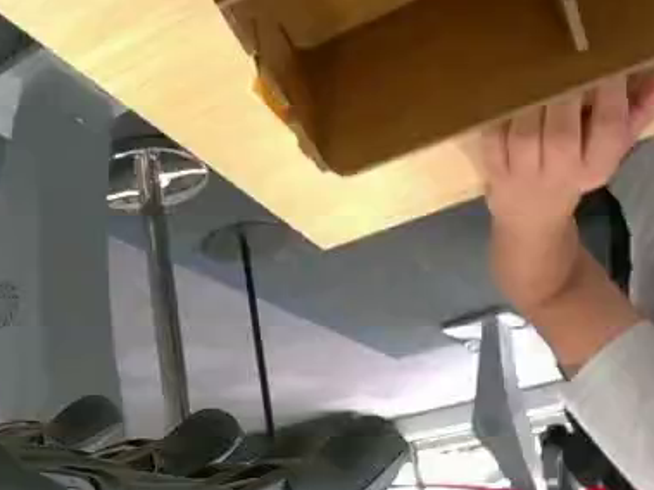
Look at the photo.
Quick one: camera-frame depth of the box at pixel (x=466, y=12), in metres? It's roughly 0.289 metres from the lens.
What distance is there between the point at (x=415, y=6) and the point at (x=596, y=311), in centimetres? Approximately 39.7 centimetres.
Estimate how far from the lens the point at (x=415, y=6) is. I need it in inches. 11.8 inches, roughly.
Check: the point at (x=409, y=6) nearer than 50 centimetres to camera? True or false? True
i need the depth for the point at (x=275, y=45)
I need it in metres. About 0.281 metres.
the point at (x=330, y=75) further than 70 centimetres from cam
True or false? False
